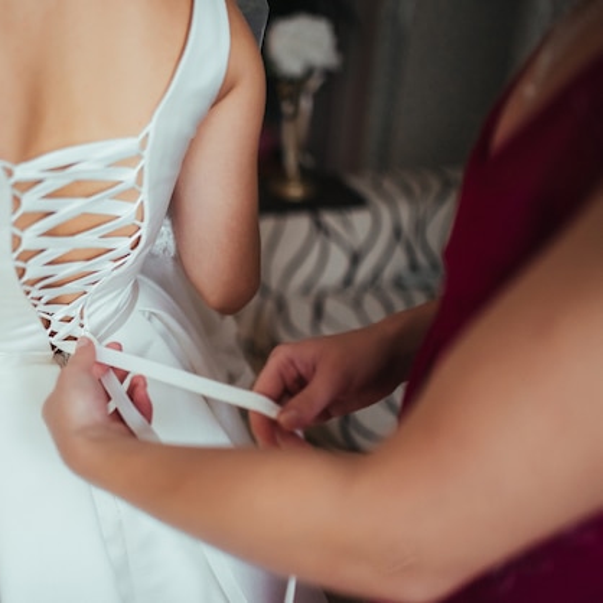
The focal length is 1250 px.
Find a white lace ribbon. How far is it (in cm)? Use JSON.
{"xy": [168, 378], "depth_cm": 119.6}
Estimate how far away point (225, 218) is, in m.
1.435
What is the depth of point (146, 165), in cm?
127.5
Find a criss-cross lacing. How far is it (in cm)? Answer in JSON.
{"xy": [75, 225], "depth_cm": 129.4}
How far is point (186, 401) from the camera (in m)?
1.408
